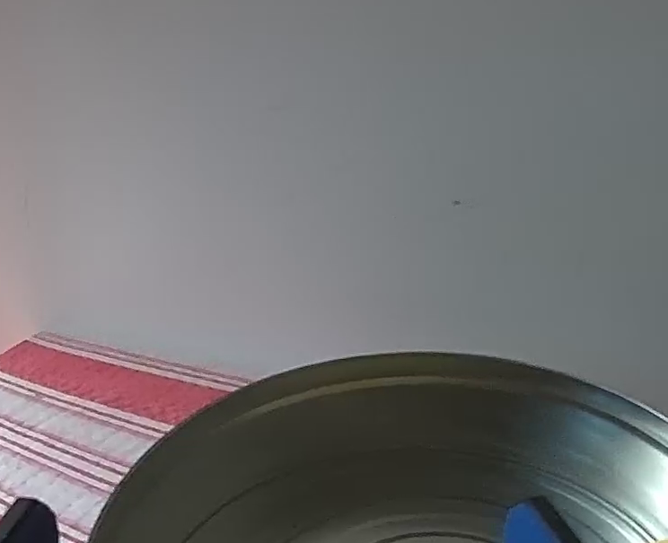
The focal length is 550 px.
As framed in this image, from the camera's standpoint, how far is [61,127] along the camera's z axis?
0.384m

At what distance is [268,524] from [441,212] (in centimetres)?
19.7

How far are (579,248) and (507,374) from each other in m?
0.088

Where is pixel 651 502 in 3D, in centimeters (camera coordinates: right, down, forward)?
(15.7, 10.4, 21.8)

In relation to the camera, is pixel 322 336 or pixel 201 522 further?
pixel 322 336

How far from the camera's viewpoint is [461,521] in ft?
0.827

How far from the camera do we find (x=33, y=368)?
401 millimetres

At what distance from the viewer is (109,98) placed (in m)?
0.364

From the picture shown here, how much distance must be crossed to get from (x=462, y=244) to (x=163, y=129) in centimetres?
21.1

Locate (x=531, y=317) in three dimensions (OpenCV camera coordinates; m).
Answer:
(0.121, 0.025, 0.321)

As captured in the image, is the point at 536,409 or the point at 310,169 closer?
the point at 536,409

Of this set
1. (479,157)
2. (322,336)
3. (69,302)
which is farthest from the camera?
(69,302)

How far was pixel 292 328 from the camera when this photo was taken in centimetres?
37.8

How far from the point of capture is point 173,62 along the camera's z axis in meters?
0.340

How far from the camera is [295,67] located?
12.54 inches

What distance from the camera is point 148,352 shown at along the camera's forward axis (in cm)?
42.8

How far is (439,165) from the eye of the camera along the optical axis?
31.2 cm

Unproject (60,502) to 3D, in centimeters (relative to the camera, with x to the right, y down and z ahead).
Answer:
(-15.0, 12.4, 25.8)

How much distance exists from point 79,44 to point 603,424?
420 millimetres

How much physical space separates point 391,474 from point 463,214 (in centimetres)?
15.3

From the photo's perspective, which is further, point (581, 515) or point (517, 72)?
point (517, 72)

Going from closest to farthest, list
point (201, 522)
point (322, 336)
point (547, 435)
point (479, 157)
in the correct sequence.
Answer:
point (201, 522), point (547, 435), point (479, 157), point (322, 336)

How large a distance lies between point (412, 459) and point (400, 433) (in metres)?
0.016
